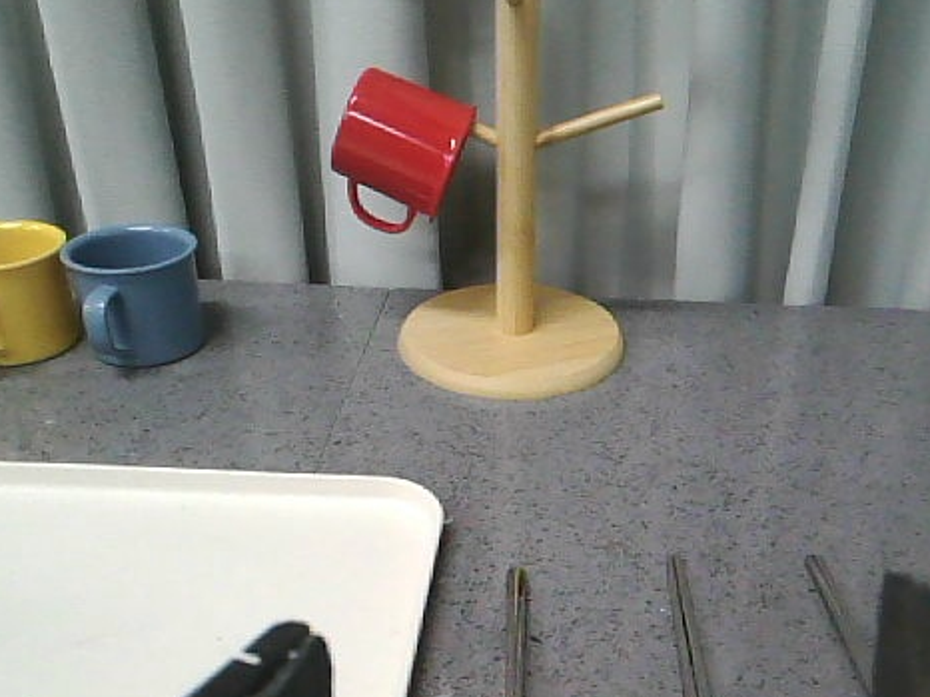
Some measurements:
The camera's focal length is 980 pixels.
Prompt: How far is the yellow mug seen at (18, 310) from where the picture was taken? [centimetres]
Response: About 59.1 centimetres

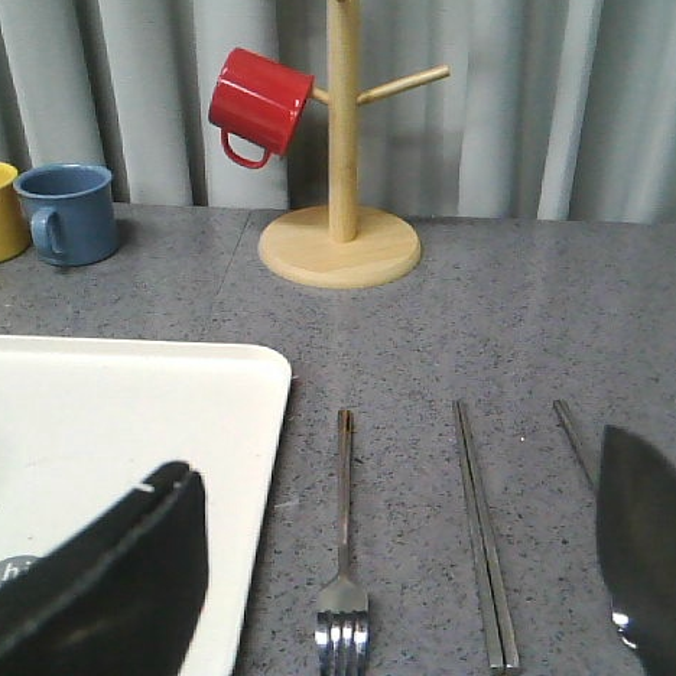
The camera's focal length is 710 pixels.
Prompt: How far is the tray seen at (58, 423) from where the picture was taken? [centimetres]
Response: About 44.3 centimetres

